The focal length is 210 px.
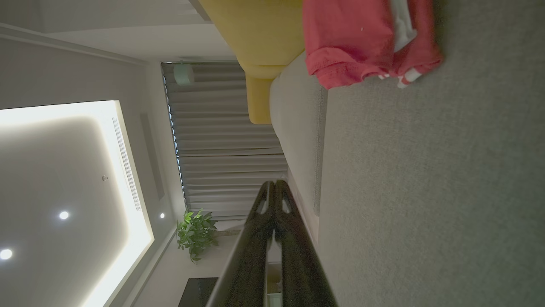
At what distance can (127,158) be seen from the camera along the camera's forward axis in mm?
2922

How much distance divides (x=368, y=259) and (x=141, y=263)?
3.787 m

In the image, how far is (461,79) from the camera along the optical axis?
0.373 ft

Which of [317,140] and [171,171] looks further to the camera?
[171,171]

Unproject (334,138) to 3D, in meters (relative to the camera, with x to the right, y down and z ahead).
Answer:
(0.093, -0.049, 0.318)

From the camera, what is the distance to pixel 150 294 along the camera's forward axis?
8.979ft

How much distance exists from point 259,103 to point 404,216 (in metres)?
2.824

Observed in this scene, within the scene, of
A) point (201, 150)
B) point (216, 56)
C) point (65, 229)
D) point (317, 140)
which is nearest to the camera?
point (317, 140)

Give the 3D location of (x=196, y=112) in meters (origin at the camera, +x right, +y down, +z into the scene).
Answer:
(-1.301, -0.982, 3.569)

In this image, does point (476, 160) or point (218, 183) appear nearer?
point (476, 160)

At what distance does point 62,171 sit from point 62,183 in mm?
127

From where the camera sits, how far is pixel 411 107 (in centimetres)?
15.3

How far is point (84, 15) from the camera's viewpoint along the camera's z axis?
1458 millimetres

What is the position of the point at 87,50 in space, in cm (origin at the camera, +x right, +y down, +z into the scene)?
(-189.3, -122.0, 205.1)

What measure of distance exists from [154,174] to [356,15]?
4.075 metres

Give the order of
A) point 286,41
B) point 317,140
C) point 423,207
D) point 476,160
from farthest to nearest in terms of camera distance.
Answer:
1. point 286,41
2. point 317,140
3. point 423,207
4. point 476,160

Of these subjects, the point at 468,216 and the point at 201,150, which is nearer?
the point at 468,216

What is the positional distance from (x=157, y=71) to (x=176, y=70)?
2.408 ft

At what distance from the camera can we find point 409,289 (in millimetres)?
160

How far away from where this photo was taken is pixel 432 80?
133 millimetres

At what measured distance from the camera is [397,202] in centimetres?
17.0

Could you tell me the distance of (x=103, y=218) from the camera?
2579mm

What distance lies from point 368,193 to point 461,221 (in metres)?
0.096
